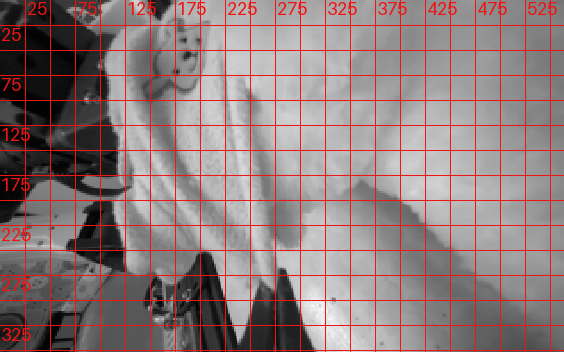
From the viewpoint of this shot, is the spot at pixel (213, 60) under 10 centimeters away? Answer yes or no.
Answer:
yes
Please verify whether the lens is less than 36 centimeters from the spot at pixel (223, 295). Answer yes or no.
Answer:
yes
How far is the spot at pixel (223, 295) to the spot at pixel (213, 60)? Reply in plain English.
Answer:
In the real scene, the spot at pixel (223, 295) and the spot at pixel (213, 60) are separated by 28 centimeters, point to point.
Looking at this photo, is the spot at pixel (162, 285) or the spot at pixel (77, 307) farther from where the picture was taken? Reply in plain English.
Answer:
Of the spot at pixel (162, 285) and the spot at pixel (77, 307), the one farther from the camera is the spot at pixel (77, 307).
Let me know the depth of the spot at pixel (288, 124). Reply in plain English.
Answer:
The spot at pixel (288, 124) appears at a camera distance of 6 centimeters.
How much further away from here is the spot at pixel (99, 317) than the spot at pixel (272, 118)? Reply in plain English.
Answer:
Along the optical axis, the spot at pixel (99, 317) is offset behind the spot at pixel (272, 118) by 45 centimeters.
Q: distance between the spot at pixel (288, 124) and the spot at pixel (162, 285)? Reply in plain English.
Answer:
The Euclidean distance from the spot at pixel (288, 124) to the spot at pixel (162, 285) measures 44 centimeters.
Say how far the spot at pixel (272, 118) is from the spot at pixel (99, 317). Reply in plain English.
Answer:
The spot at pixel (272, 118) and the spot at pixel (99, 317) sit about 74 centimeters from each other.
